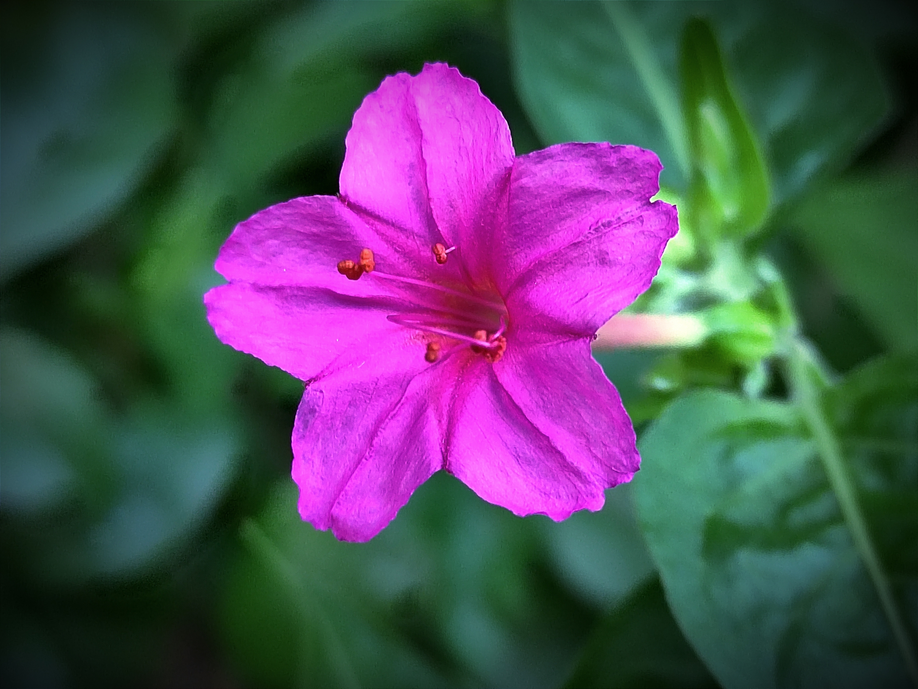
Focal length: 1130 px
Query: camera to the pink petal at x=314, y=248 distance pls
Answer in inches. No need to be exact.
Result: 3 in
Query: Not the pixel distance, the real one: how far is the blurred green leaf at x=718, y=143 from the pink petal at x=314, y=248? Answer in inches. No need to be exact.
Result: 1 in
